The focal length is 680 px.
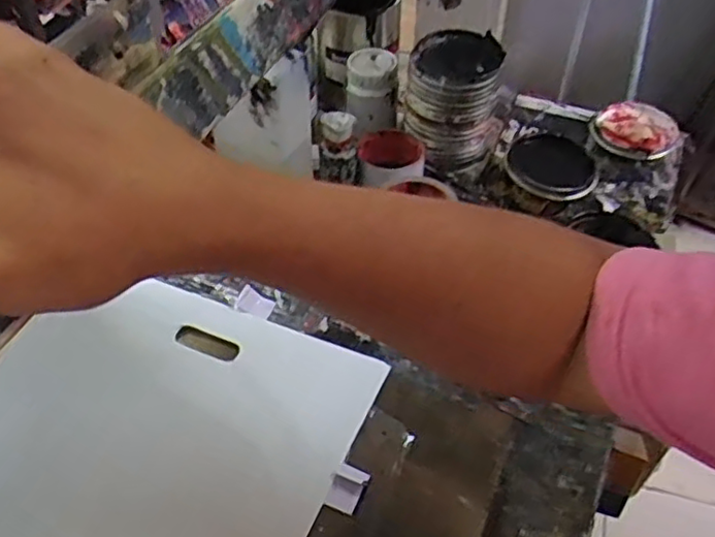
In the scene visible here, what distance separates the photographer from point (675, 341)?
31.9cm

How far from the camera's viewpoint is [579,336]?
0.343 m

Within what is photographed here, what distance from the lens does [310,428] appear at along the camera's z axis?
0.628m

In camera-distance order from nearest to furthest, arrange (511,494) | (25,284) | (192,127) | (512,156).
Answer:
1. (25,284)
2. (192,127)
3. (511,494)
4. (512,156)

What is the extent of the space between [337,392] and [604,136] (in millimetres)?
524

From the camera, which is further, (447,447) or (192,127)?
(447,447)

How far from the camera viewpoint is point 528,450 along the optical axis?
61.0 cm

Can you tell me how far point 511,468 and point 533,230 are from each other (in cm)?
32.1

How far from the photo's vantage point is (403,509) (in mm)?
585

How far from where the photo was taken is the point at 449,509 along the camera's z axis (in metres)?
0.585

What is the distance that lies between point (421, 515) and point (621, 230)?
450mm

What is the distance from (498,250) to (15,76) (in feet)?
0.678

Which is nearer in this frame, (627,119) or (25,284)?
(25,284)

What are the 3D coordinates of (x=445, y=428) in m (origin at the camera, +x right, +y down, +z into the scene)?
(0.079, 0.145, 0.627)

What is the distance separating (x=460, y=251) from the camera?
0.305m

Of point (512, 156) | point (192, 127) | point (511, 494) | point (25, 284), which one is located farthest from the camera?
point (512, 156)

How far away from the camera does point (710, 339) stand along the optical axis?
1.024 feet

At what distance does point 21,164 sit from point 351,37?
70.5 centimetres

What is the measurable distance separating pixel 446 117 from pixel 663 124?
33.8cm

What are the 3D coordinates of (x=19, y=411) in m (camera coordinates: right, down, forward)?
(-0.322, 0.136, 0.629)

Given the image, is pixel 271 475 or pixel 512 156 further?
pixel 512 156

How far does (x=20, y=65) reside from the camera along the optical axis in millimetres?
237

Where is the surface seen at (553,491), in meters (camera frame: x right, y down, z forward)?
(0.166, 0.189, 0.590)
